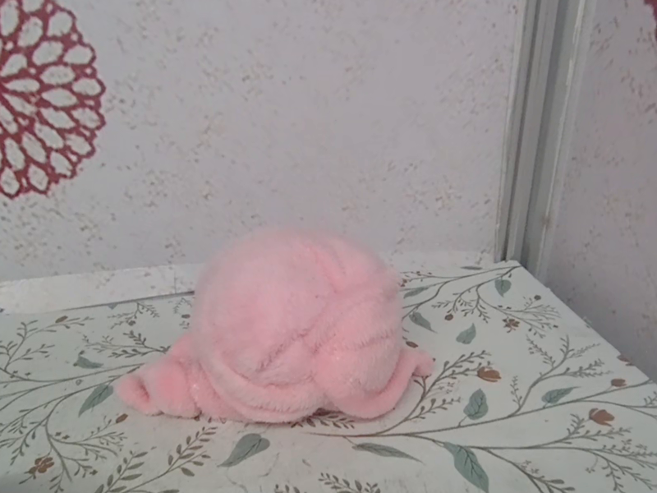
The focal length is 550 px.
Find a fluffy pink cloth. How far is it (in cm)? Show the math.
Position in the image: (290, 347)
Edges: (272, 423), (282, 231)
Size in the image = sqrt((282 - 272)**2 + (423 - 231)**2) = 192 px
Real size ~ 11.1 cm
Depth = focal length * real size / size in the image = 550 * 11.1 / 192 = 31.8 cm
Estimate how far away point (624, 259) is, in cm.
44.2
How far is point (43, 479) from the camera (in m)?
0.311
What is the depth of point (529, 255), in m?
0.557
